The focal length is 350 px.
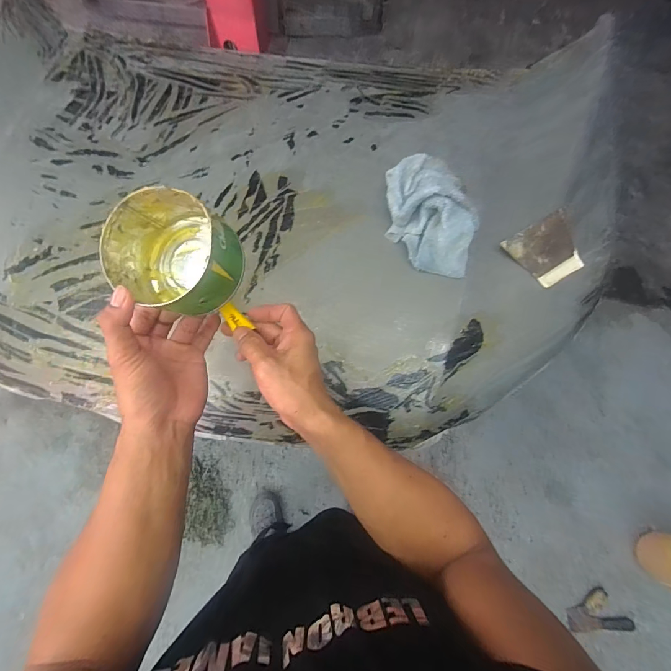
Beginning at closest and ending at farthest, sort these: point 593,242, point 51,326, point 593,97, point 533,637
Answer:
1. point 533,637
2. point 51,326
3. point 593,242
4. point 593,97

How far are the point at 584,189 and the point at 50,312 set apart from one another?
0.92 metres

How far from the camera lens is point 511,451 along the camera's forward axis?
1.39m

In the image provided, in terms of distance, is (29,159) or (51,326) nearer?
(51,326)

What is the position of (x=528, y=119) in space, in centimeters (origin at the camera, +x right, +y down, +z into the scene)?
(37.4, -41.9, 68.8)

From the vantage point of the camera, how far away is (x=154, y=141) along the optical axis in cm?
66.3

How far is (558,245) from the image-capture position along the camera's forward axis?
0.60 meters

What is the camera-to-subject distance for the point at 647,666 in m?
1.14

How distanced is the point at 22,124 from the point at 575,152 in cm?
105.5

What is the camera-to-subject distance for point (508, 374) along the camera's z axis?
0.56m

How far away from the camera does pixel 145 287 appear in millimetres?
344

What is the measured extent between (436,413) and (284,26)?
2.73 metres

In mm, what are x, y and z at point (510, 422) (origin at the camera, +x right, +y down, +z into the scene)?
(699, 346, 1418)

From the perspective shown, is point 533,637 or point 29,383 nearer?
point 533,637

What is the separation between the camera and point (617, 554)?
4.197 feet

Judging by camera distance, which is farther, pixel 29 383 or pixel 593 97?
pixel 593 97

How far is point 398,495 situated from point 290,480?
1116 mm

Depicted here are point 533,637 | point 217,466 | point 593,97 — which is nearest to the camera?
point 533,637

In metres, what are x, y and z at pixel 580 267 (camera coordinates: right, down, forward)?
(0.413, -0.115, 0.598)

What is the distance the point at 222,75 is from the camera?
740 millimetres

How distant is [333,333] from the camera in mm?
523

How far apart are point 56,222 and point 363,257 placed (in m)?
0.52

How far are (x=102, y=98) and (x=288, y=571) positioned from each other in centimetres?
91.5
